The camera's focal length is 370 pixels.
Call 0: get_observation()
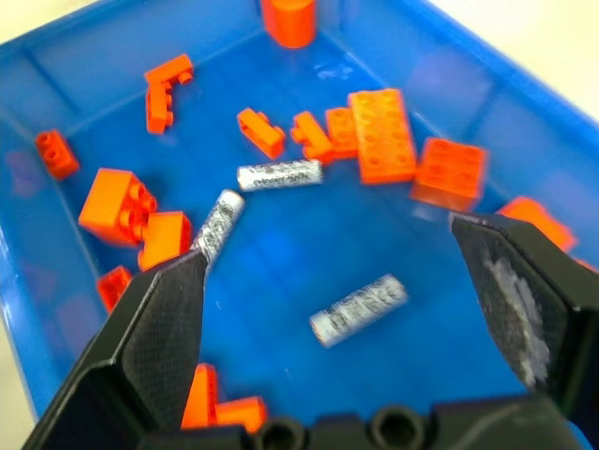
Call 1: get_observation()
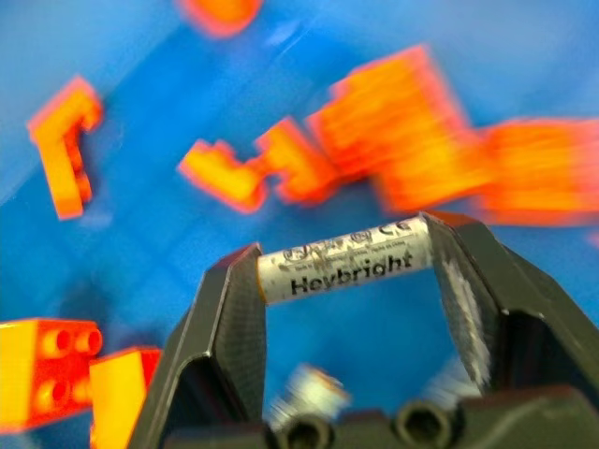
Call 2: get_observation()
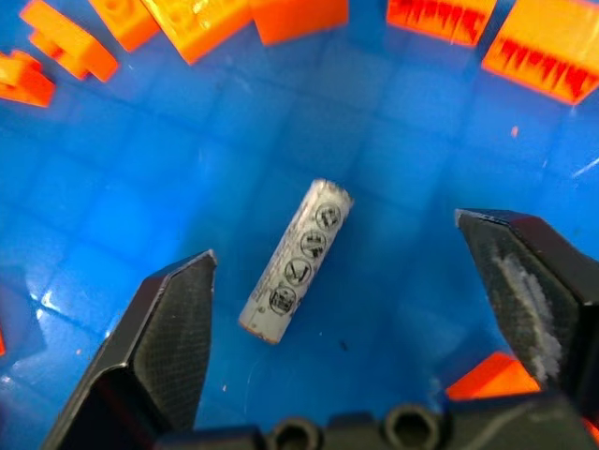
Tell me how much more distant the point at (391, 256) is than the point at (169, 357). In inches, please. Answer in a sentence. I'd say 1.8 inches.
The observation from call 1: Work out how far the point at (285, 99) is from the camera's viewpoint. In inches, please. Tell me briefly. Roughly 6.9 inches.
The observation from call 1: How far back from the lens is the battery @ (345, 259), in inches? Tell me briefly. Depth: 3.7 inches.
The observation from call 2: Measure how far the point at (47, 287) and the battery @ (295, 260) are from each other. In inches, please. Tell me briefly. Close to 3.8 inches.
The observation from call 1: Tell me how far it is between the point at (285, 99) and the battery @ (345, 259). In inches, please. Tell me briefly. About 4.3 inches apart.
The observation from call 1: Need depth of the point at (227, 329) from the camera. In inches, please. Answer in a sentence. The point at (227, 329) sits about 2.8 inches away.
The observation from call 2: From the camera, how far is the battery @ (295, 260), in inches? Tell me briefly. Around 4.5 inches.
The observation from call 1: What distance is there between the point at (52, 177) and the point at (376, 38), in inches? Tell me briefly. Roughly 6.8 inches.
